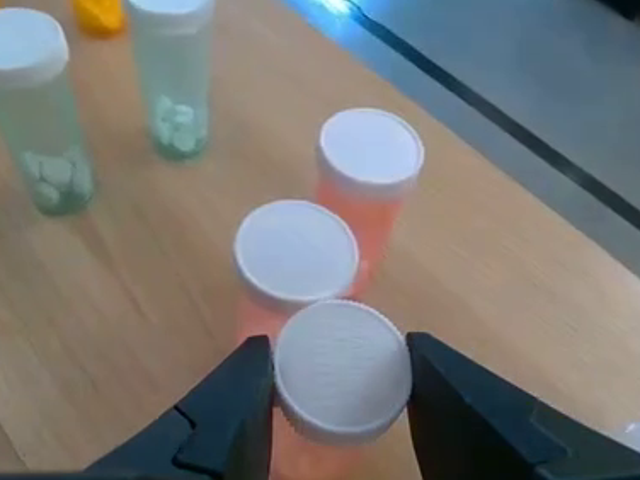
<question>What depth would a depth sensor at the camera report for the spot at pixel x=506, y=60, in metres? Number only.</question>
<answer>2.079</answer>
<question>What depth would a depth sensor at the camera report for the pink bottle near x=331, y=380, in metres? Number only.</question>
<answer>0.098</answer>
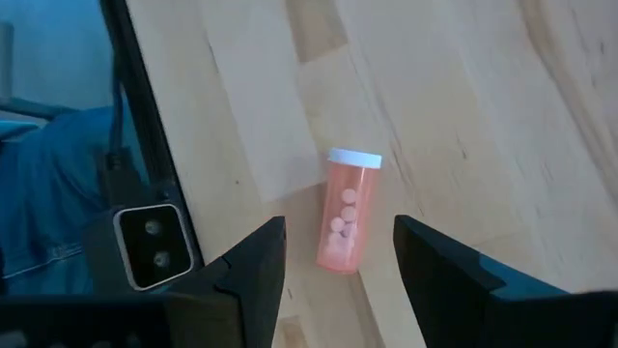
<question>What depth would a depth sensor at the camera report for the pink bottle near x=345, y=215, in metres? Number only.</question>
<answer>0.177</answer>
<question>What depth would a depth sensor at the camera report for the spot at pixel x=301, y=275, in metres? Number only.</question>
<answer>0.183</answer>
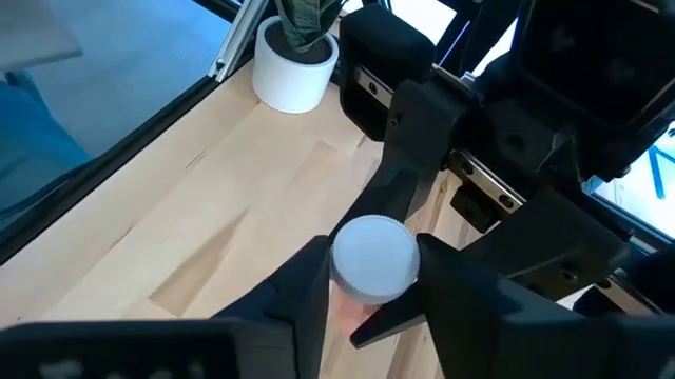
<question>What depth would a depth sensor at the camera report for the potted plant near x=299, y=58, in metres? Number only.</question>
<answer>0.391</answer>
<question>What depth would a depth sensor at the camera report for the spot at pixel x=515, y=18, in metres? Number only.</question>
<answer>0.691</answer>
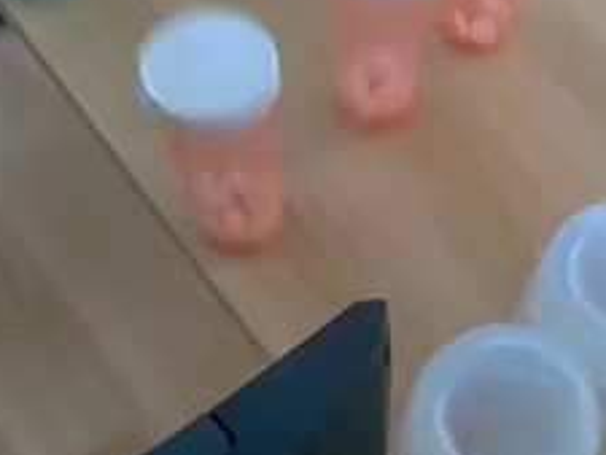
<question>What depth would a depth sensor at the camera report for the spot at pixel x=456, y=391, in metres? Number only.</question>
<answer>0.143</answer>
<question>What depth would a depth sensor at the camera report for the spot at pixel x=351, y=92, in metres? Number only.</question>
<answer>0.232</answer>
